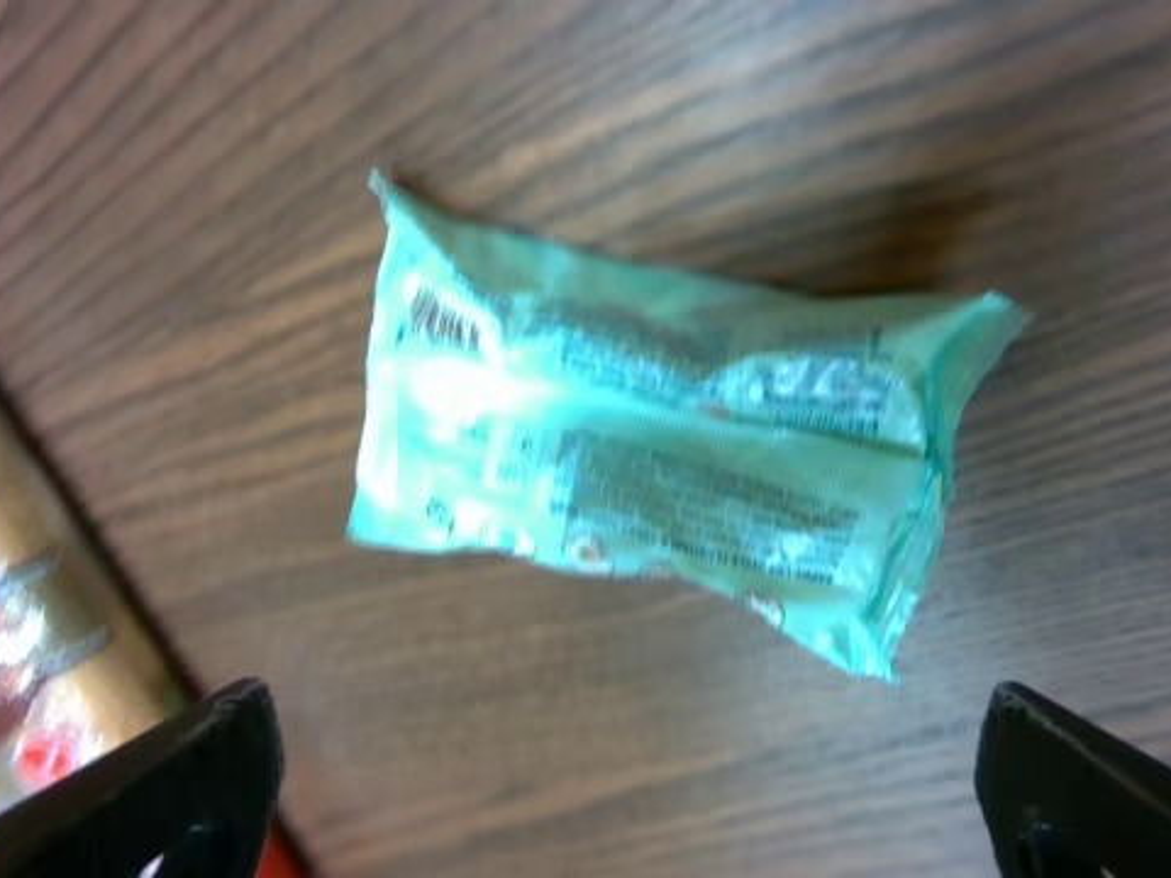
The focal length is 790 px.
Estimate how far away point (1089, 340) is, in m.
0.150
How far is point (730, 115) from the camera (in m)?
0.150
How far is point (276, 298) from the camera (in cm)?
19.4
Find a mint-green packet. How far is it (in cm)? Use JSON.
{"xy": [645, 423], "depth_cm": 15.5}
